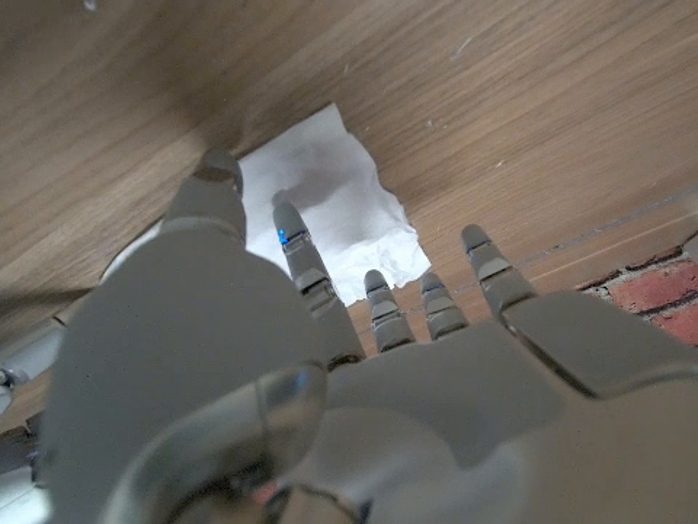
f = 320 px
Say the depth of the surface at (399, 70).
5.5 inches.
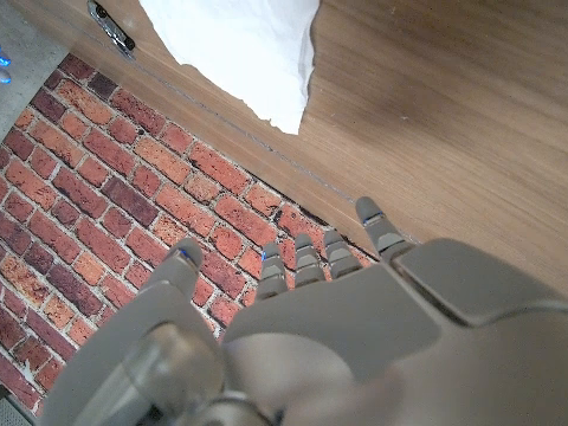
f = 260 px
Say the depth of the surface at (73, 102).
30.1 inches.
